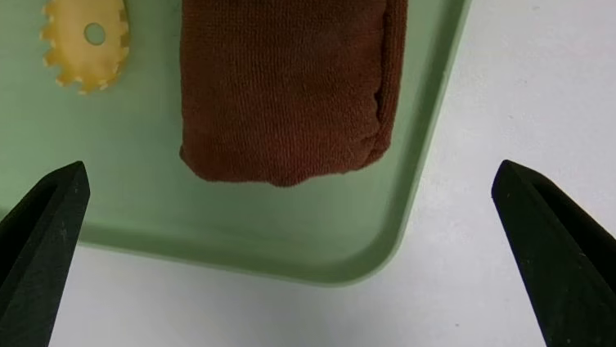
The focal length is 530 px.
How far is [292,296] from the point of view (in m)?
0.285

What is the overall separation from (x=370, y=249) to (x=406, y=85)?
84mm

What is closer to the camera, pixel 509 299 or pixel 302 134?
pixel 302 134

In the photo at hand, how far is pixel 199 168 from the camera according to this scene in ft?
0.692

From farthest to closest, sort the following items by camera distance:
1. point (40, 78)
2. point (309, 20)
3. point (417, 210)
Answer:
1. point (417, 210)
2. point (40, 78)
3. point (309, 20)

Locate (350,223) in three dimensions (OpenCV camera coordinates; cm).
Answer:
(2.1, 2.6, 27.1)

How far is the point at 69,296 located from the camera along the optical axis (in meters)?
0.281

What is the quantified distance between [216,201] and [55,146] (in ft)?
0.279

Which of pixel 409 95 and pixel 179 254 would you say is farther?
pixel 179 254

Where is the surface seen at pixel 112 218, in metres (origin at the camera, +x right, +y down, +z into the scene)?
(-0.102, 0.023, 0.265)

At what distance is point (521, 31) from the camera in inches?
9.66

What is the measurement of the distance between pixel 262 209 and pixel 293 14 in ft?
0.365

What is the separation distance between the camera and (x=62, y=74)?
0.233m

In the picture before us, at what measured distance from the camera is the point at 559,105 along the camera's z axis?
25.6 cm

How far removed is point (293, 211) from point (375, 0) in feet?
0.371

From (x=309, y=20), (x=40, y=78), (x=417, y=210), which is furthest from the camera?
(x=417, y=210)

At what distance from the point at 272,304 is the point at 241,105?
0.434ft

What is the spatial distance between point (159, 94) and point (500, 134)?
160mm

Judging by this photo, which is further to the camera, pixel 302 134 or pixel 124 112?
pixel 124 112

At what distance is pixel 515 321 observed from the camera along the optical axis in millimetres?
292

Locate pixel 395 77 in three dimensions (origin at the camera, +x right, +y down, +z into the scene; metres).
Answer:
(0.034, -0.038, 0.217)

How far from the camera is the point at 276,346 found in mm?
295

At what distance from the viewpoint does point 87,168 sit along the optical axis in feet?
0.840
